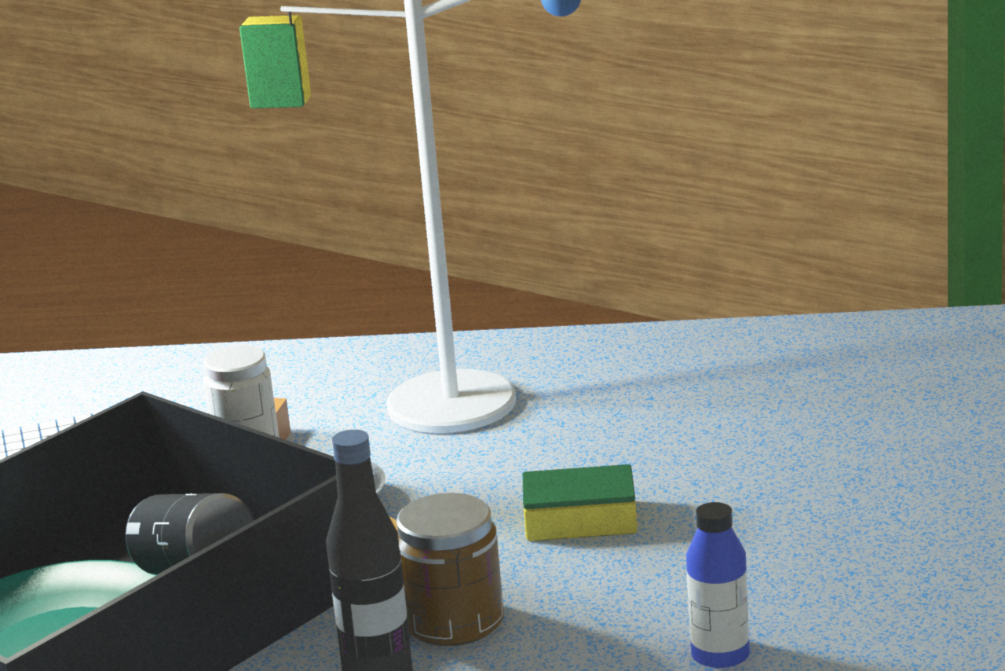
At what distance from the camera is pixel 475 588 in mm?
1963

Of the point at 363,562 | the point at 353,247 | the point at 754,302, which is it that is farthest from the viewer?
the point at 353,247

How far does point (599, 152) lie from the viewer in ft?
15.135

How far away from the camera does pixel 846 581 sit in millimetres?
2033

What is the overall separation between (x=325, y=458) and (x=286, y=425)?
32.5 centimetres

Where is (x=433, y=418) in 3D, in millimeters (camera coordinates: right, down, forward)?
(-72, 86, 2376)

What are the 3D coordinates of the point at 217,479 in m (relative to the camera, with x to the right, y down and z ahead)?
(-0.275, 0.139, 2.198)

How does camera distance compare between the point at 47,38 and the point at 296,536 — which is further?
the point at 47,38

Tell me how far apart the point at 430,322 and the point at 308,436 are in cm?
236.9

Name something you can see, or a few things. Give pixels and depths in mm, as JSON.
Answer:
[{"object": "bottle", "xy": [717, 590], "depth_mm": 1889}, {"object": "sponge", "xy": [579, 502], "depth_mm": 2129}]

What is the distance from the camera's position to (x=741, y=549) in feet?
6.217

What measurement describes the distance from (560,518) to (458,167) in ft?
9.107

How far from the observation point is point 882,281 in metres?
4.325

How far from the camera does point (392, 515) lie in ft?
7.267

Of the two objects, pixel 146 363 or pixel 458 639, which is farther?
pixel 146 363

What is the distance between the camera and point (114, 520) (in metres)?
2.239

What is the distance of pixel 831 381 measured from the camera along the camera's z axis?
2.415 meters

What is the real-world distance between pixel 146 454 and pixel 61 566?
175mm
